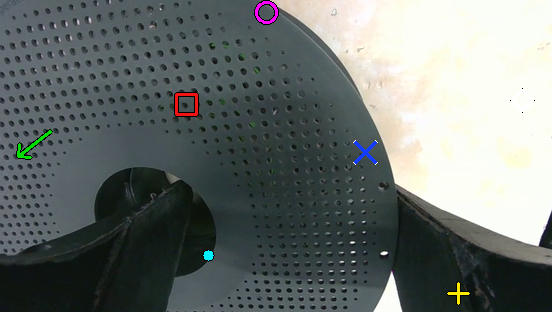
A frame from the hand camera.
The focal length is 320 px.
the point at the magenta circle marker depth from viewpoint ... 10cm
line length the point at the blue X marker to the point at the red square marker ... 6cm
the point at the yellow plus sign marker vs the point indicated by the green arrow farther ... the point indicated by the green arrow
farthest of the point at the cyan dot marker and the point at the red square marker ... the point at the cyan dot marker
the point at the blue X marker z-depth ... 11cm
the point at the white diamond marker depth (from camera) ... 16cm
